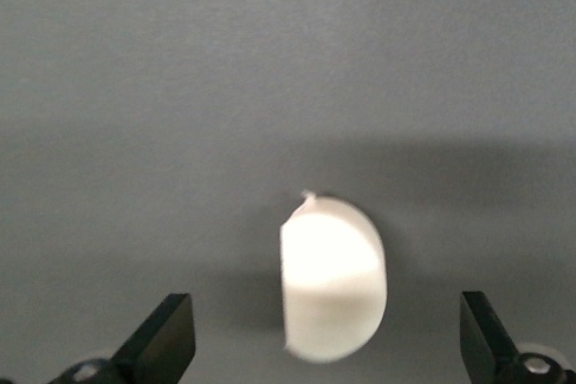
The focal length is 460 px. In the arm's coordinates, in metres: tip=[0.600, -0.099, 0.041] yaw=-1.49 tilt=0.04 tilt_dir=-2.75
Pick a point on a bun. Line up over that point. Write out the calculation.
Bun: at (330, 286)
Spot straight below the gripper: (331, 296)
Gap right in the image: about 0.000 m
Gap up in the image: about 0.004 m
Image right, in the arm's axes = (cos(yaw), sin(yaw)) = (cos(-1.49), sin(-1.49)) = (0.081, -0.997)
Image up, in the arm's axes = (-sin(yaw), cos(yaw)) = (0.997, 0.081)
Move = gap right * image right + gap up * image up = 0.000 * (0.081, -0.997) + 0.004 * (0.997, 0.081) = (0.004, 0.000) m
New position = tip + move = (0.600, -0.099) + (0.004, 0.000) = (0.604, -0.099) m
Distance to move = sqrt(0.004^2 + 0.000^2) = 0.004 m
Already lined up (within 0.02 m)? 0.004 < 0.02, so yes
